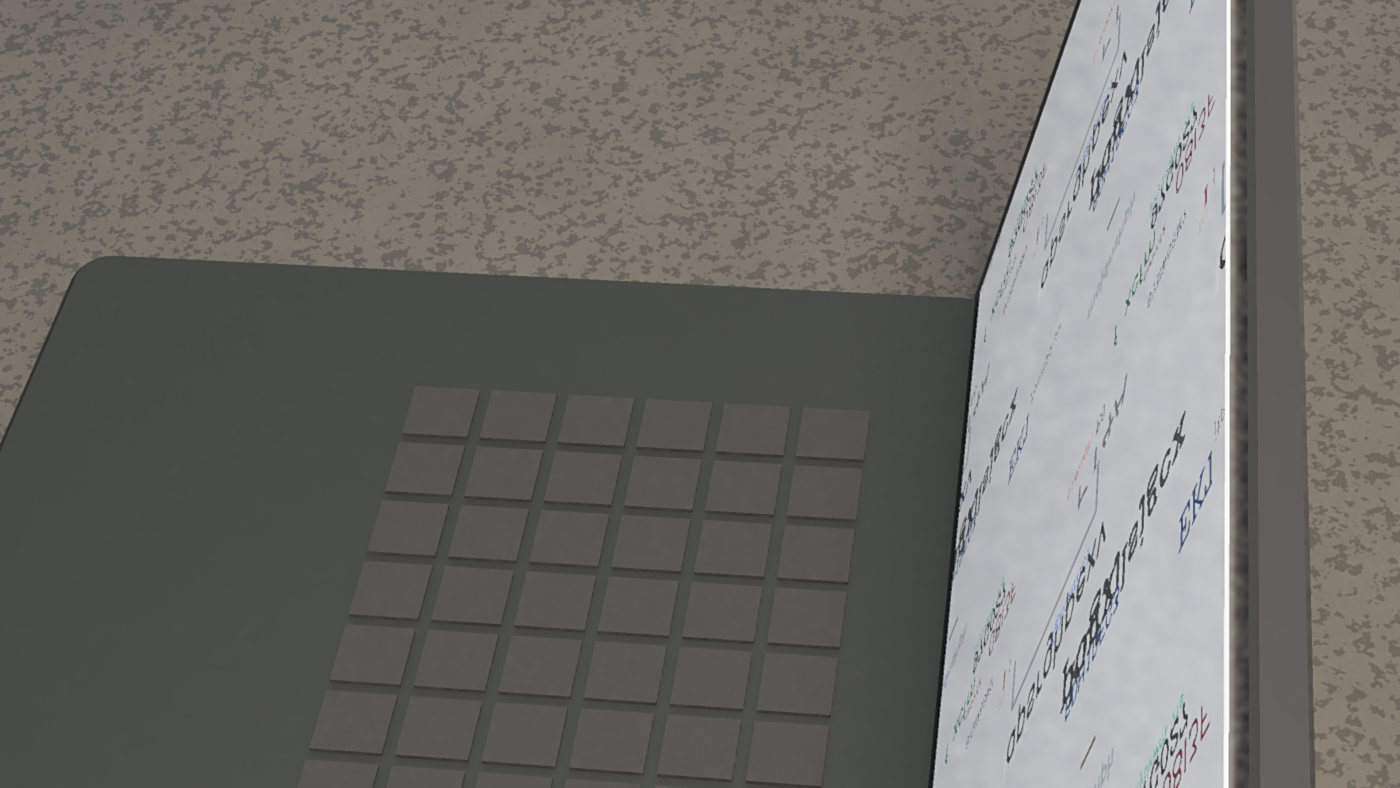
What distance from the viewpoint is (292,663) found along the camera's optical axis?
0.61 m

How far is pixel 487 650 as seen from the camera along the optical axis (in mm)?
611

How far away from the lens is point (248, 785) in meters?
0.59

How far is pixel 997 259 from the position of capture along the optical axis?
2.143 feet

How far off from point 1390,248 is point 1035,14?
0.435ft

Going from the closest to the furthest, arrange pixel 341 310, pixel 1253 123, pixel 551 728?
pixel 1253 123 < pixel 551 728 < pixel 341 310

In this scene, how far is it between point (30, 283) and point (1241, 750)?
0.47 m

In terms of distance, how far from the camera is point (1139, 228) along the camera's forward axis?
471 mm

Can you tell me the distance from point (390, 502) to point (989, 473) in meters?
0.15

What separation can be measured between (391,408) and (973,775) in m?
0.21

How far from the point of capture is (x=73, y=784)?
1.945ft

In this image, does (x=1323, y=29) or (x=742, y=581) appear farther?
(x=1323, y=29)

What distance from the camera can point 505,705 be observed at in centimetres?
60.0

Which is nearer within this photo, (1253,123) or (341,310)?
(1253,123)

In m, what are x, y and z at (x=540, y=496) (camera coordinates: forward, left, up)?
(0.645, 0.037, -0.024)

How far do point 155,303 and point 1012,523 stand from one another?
260mm

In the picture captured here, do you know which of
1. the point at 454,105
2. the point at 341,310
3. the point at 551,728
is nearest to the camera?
the point at 551,728

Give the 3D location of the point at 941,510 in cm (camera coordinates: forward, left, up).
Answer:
(63.4, -5.6, -2.7)

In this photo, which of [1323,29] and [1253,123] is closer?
[1253,123]

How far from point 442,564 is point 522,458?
0.04 meters

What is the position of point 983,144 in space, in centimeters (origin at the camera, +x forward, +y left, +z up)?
(74.4, -7.6, 6.7)

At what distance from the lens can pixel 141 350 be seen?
688 millimetres

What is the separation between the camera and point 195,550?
0.64 meters
